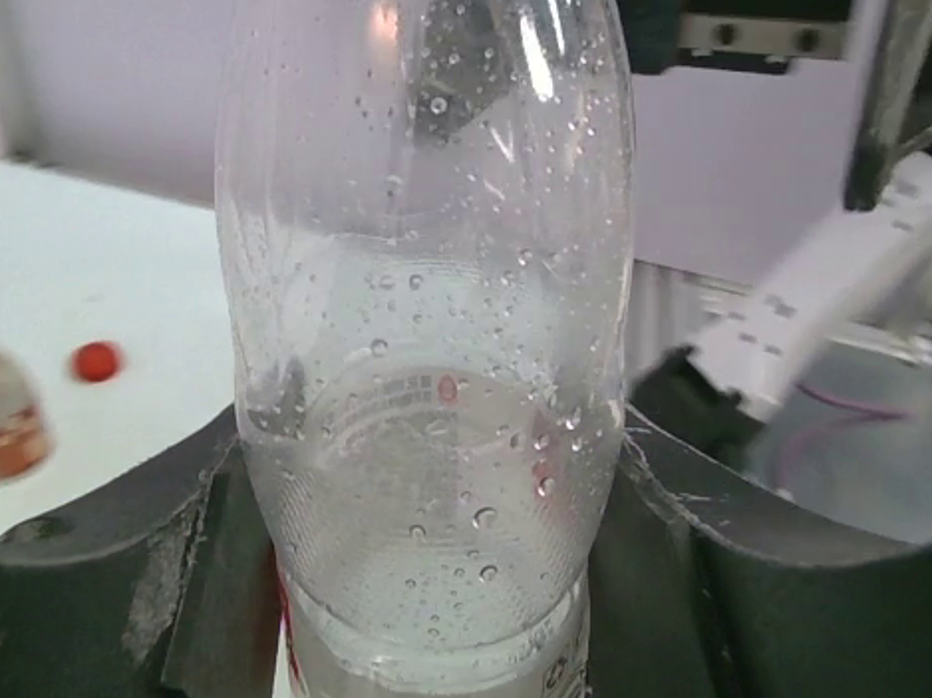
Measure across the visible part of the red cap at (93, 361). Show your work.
Physical size ≈ 4.3 cm
Opposite edges: (70, 361), (122, 361)
Apparent size = 122 − 70 = 52 px
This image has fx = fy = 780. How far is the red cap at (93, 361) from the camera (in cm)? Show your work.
Depth = focal length × physical size / apparent size = 780 × 4.3 / 52 = 64.5 cm
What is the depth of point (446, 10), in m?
0.09
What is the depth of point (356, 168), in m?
0.10
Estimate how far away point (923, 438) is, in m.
0.73
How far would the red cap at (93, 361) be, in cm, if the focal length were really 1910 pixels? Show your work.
Depth = focal length × physical size / apparent size = 1910 × 4.3 / 52 = 157.9 cm
